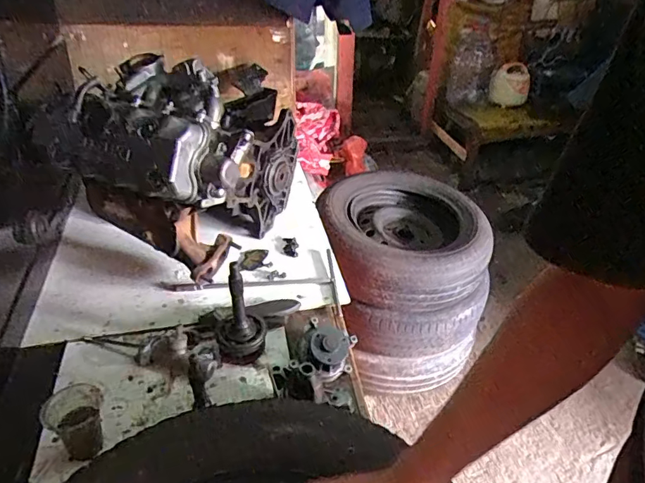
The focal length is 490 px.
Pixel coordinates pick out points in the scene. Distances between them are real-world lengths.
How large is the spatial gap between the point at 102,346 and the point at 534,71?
8.275 feet

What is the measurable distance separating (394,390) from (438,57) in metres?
1.99

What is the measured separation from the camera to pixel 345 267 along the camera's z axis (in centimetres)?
125.3

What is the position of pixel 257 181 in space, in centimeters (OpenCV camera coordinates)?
(-13.2, -12.4, 101.6)

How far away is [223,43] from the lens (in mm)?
1193

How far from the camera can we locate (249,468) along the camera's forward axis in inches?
21.54

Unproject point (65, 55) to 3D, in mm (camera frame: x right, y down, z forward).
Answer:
(-561, -408, 1097)

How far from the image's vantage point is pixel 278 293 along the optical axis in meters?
0.94

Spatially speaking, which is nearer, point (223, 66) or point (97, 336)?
point (97, 336)

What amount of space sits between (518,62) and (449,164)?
634 millimetres

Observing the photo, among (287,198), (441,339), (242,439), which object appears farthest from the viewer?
(441,339)

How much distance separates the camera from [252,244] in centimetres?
105.8

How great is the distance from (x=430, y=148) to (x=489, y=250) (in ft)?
4.89

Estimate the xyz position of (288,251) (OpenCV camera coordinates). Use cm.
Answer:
(-7.2, 2.2, 105.0)

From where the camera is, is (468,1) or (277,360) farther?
(468,1)

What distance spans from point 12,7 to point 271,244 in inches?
25.52

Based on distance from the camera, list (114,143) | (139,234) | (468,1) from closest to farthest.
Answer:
(114,143)
(139,234)
(468,1)

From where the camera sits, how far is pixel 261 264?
1.01 m

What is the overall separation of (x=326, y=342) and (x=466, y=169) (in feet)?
6.21

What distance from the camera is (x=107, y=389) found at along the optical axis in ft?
2.53

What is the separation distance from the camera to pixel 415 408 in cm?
151.0

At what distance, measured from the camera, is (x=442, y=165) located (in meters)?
2.70

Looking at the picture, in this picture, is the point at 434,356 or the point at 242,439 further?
the point at 434,356
